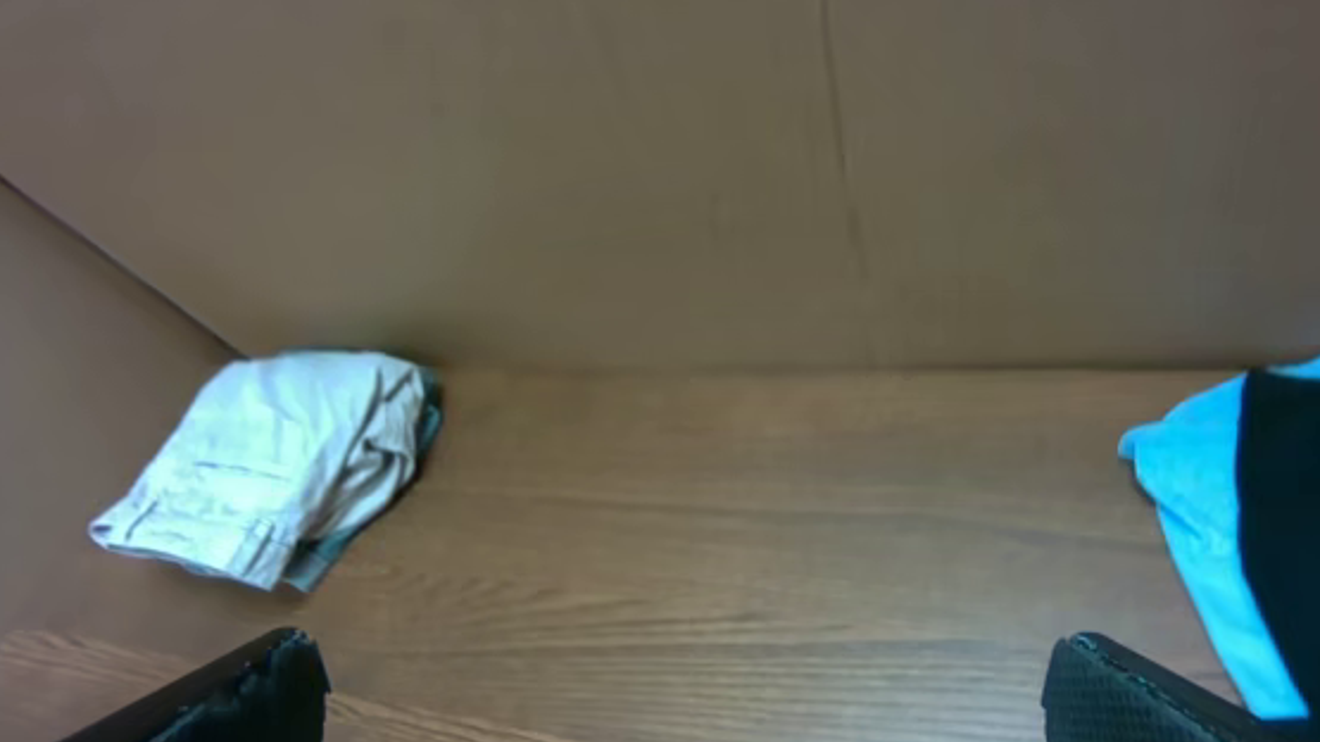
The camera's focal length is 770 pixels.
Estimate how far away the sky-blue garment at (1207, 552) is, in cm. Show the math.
True size ≈ 20.8 cm
Edge pixels: (1179, 405), (1232, 678)
Size in pixels = √((1232 - 1179)² + (678 - 405)²) = 278 px
Distance = focal length × true size / size in pixels = 770 × 20.8 / 278 = 57.6 cm
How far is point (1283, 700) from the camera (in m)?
0.471
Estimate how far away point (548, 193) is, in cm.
63.0
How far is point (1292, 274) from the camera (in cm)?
54.6
